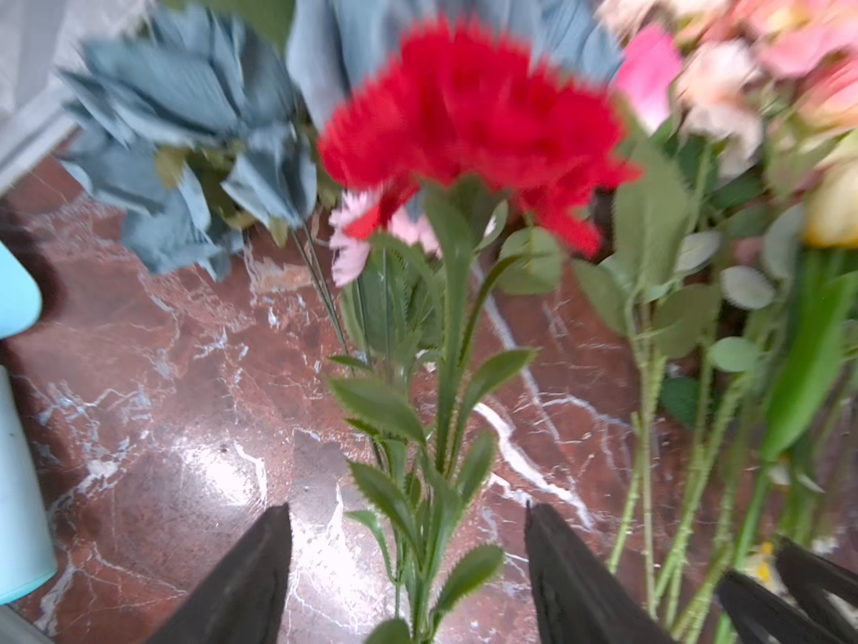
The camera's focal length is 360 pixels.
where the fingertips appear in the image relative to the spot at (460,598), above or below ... above
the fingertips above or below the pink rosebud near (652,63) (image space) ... below
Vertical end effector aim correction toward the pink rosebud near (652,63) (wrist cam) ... up
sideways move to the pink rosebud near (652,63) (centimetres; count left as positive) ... -12.8
